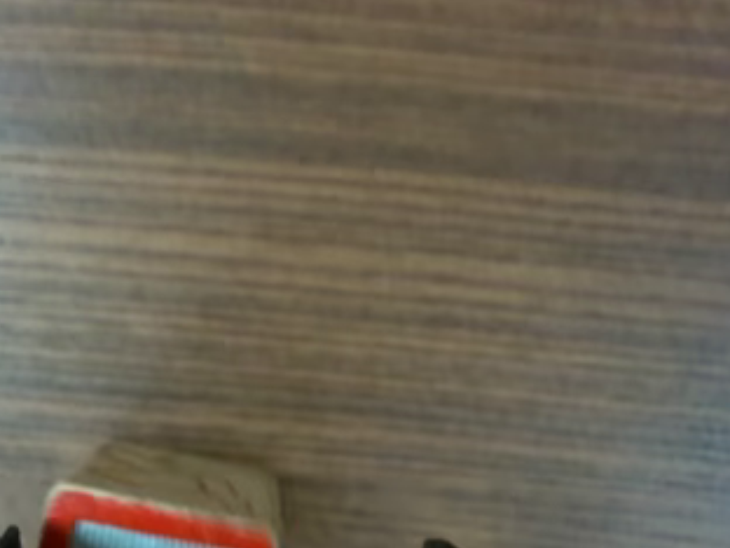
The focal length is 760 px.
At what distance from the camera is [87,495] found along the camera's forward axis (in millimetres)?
87

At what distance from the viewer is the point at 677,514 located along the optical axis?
13.0cm

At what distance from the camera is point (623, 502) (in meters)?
0.128

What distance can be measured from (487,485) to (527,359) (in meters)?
0.021

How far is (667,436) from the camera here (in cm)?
13.0

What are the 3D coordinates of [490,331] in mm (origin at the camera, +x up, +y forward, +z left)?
(-9, 126, -19)

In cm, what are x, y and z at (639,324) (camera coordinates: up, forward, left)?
(-0.8, 12.9, -4.2)

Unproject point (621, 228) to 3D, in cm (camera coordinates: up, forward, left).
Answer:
(0.7, 12.9, -3.9)

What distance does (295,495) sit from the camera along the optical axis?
0.122 meters

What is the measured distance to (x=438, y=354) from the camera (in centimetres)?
12.5

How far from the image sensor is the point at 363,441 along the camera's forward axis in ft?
0.405

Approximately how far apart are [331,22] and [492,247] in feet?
0.145

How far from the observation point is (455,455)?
4.93 inches

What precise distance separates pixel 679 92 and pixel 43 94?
0.101 meters

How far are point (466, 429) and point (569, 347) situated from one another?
0.068 ft

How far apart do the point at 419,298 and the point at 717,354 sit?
47 millimetres

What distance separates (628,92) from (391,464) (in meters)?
0.069

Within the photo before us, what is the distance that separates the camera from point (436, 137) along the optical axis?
0.126 metres
